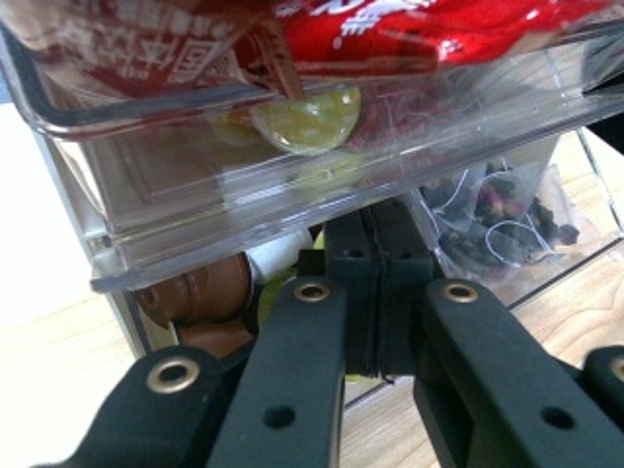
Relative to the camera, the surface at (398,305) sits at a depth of 8.7cm.
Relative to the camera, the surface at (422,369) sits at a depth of 8.1cm.
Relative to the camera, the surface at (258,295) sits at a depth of 19.3cm.
